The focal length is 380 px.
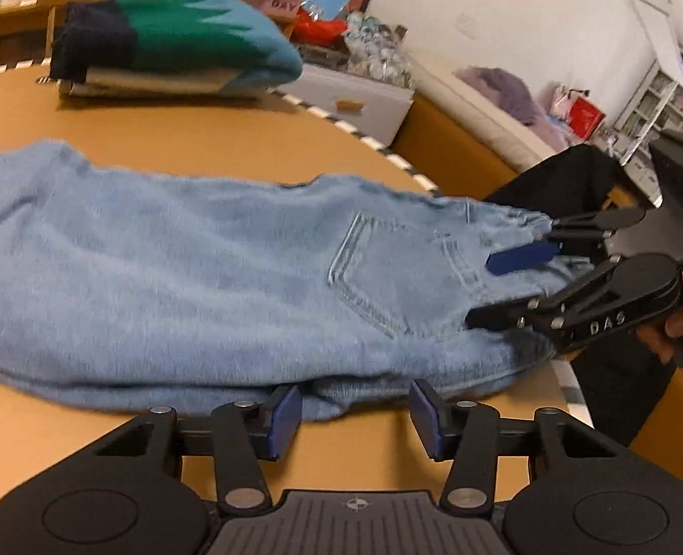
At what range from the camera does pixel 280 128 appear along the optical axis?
0.402m

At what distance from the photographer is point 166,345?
14.7 cm

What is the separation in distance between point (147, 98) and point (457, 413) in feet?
1.435

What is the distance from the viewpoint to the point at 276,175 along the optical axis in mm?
321

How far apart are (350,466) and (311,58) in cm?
112.3

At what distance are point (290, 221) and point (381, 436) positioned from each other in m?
0.148

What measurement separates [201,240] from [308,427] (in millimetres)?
120

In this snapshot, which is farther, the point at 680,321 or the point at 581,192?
the point at 581,192

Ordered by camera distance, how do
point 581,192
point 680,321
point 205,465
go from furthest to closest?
point 581,192
point 680,321
point 205,465

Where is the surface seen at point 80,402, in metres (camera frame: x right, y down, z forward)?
(-0.111, 0.051, 0.126)

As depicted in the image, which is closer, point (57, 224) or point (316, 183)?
point (57, 224)

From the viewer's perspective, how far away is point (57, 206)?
0.179 m

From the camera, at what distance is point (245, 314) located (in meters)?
0.180

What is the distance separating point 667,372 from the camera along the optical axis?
0.709 m

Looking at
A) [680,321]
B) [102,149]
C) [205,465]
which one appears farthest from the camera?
[102,149]

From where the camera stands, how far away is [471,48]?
1.435 meters

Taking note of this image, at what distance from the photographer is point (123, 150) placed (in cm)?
27.6

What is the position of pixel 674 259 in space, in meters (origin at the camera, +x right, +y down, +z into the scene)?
(0.199, -0.014, 0.163)

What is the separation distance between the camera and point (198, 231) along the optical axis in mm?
214

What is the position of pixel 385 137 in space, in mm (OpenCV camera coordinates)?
(160, -529, 1368)

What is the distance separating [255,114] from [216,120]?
60 mm

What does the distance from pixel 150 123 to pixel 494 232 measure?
35.1 centimetres

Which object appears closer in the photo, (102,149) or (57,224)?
(57,224)
